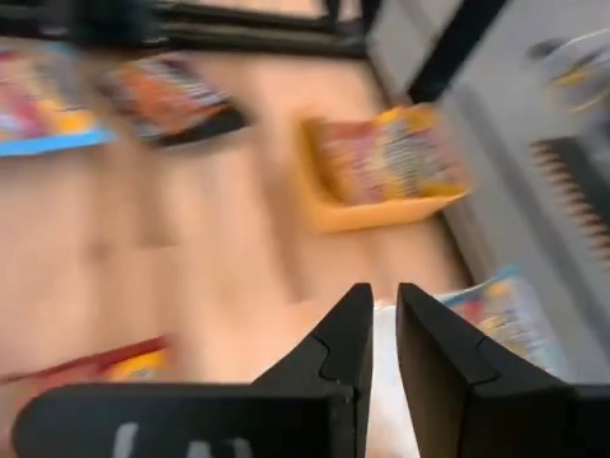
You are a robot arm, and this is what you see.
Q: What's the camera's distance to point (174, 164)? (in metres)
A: around 0.482 m
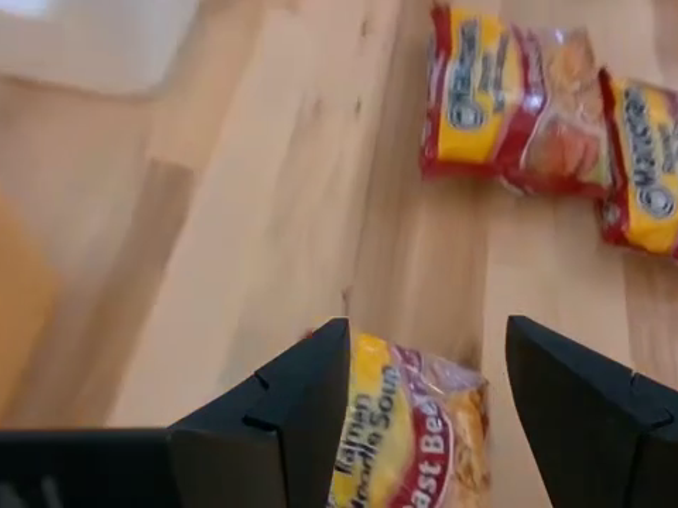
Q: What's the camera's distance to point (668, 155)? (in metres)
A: around 0.261 m
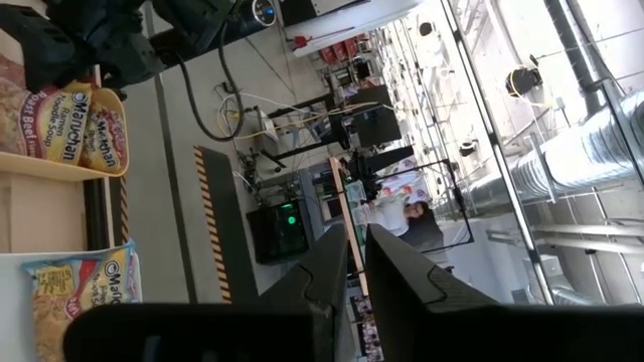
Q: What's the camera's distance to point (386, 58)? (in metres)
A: around 5.005 m
